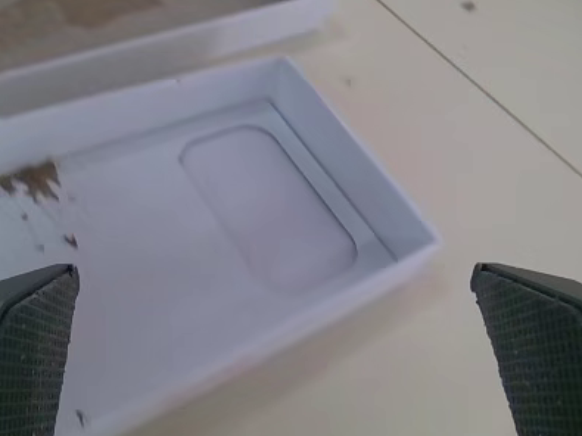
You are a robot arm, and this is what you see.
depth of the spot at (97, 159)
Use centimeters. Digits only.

21.5

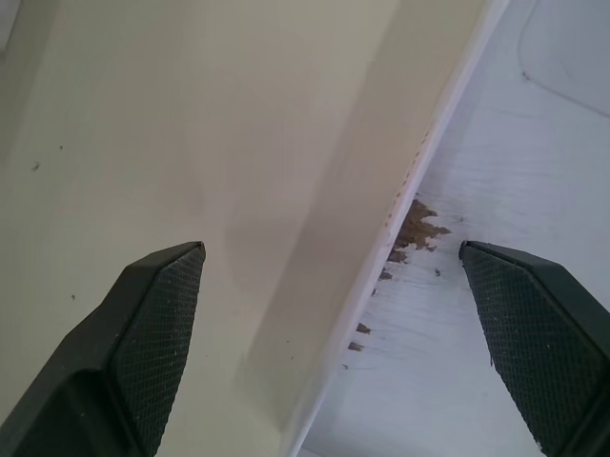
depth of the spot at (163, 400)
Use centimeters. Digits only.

7.2

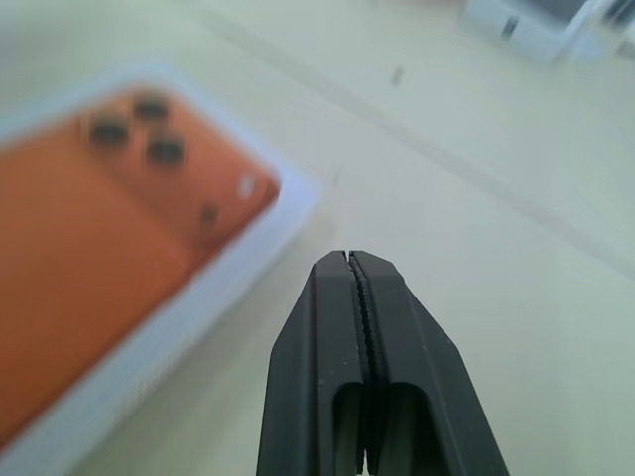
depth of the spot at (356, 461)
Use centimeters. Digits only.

6.2

